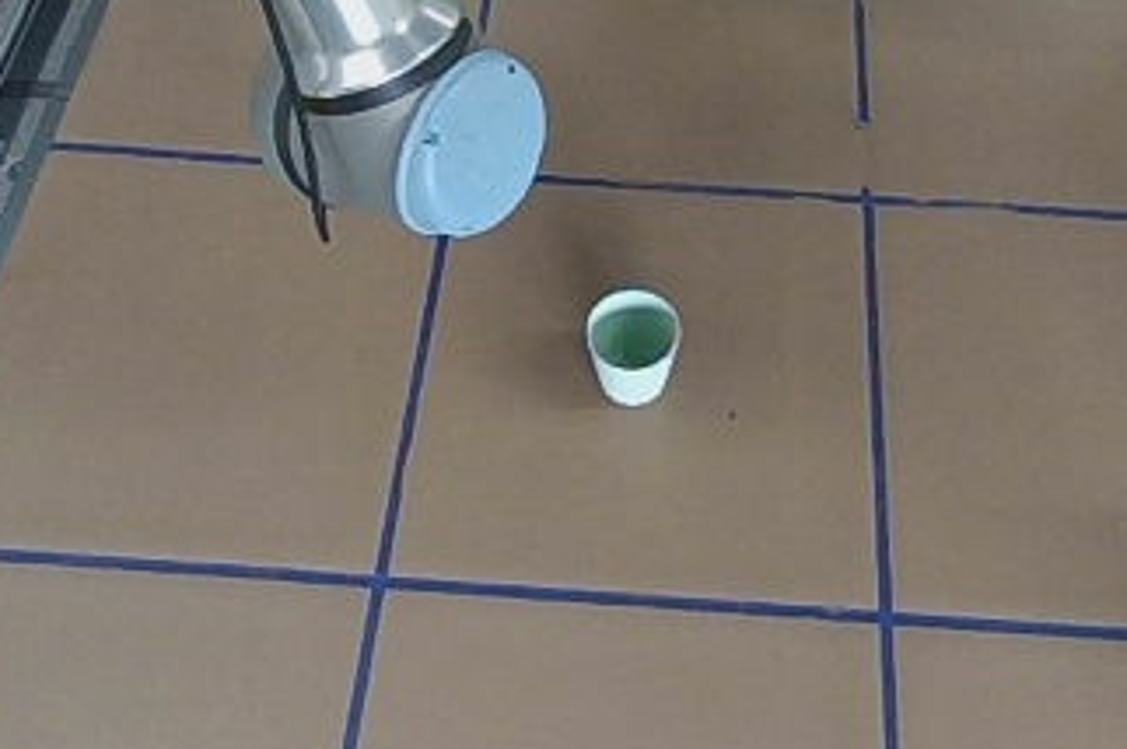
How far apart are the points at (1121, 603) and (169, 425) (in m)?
0.79
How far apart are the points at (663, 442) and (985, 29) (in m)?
0.59
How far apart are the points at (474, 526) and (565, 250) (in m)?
0.28
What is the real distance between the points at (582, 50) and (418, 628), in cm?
61.3
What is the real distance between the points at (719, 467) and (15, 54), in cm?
183.4
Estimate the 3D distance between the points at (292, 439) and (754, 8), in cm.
65.4
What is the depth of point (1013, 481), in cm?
107.3
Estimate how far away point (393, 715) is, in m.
0.96
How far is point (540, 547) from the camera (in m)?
1.04
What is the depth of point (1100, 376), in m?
1.13
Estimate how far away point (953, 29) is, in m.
1.37
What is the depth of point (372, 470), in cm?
107.9
